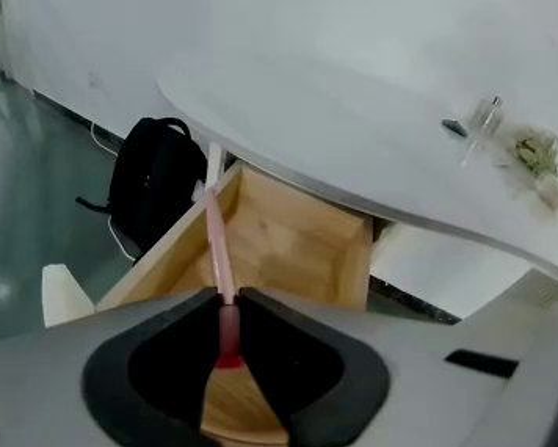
Distance of the open wooden drawer at (x=311, y=239) relative to pixel (x=228, y=226)? Answer in a sentence. -> The distance from pixel (x=228, y=226) to the open wooden drawer at (x=311, y=239) is 0.146 m.
When you look at this photo, can you tell me which of the two, pixel (x=250, y=273) or the open wooden drawer at (x=311, y=239), is positioned farther away from the camera that took it? Answer in a sentence. -> Of the pair pixel (x=250, y=273) and the open wooden drawer at (x=311, y=239), the one farther out is the open wooden drawer at (x=311, y=239).
Pixel (x=137, y=273) — depth? Answer in a sentence. -> The distance from the camera to pixel (x=137, y=273) comes out to 0.204 m.
Tell me how far into the scene the black backpack at (x=155, y=174) sits, measured from the camera. Answer in a sentence. -> Looking through the camera, the black backpack at (x=155, y=174) is about 0.687 m away.
Tell me the distance from the viewpoint to pixel (x=254, y=297). Answer in a sentence. -> Along the camera's viewing axis, pixel (x=254, y=297) is 0.104 m out.
pixel (x=336, y=22) or pixel (x=96, y=220) nearer to camera
Answer in a sentence. -> Measured from the camera, the closer of pixel (x=336, y=22) and pixel (x=96, y=220) is pixel (x=336, y=22).
Give me the range from the camera to pixel (x=290, y=10). Answer in a sentence. -> The estimated depth of pixel (x=290, y=10) from the camera is 0.507 m.
Give me the range from the camera to pixel (x=228, y=226). Answer in a sentence. -> Along the camera's viewing axis, pixel (x=228, y=226) is 0.397 m out.
